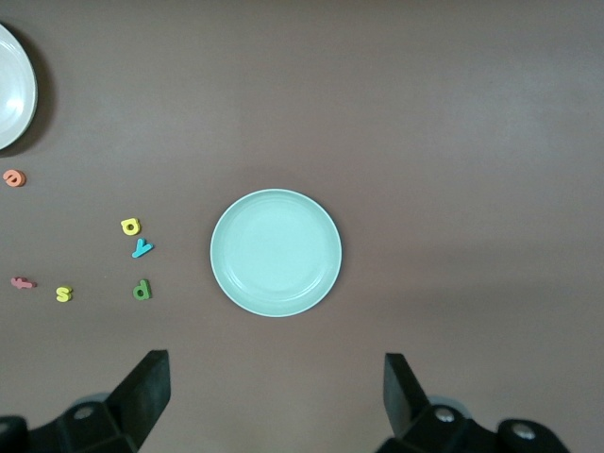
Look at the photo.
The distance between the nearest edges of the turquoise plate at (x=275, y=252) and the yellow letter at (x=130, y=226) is 5 inches.
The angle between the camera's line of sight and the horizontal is 82°.
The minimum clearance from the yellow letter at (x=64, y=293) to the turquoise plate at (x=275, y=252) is 9 inches.
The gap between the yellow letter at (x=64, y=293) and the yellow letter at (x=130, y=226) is 5 inches.
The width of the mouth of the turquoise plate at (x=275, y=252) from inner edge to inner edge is 7 inches.
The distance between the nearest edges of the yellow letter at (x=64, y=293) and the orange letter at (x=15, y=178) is 7 inches.
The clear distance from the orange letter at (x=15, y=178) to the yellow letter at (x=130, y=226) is 6 inches.
